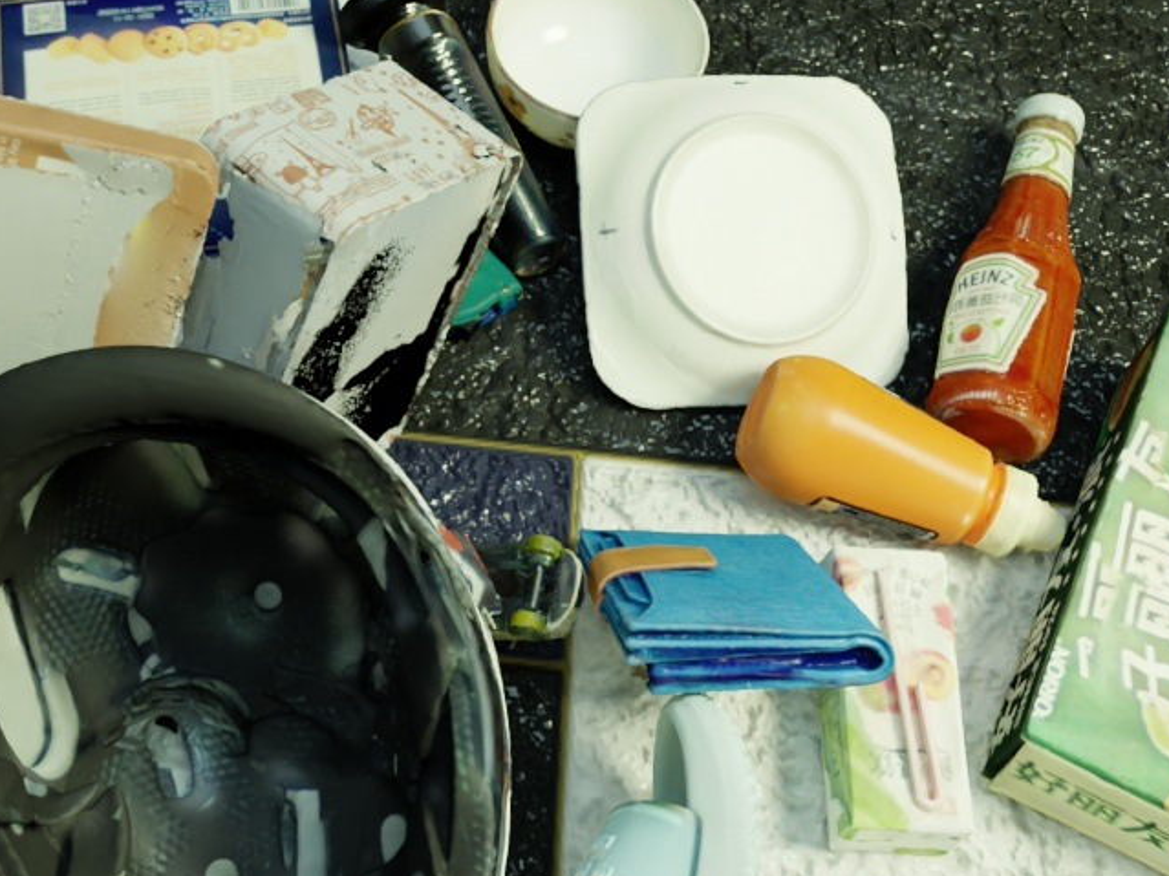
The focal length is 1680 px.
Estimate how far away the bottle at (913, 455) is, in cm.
75.9
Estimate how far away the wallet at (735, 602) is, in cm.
68.9
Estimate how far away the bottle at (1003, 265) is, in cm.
82.3
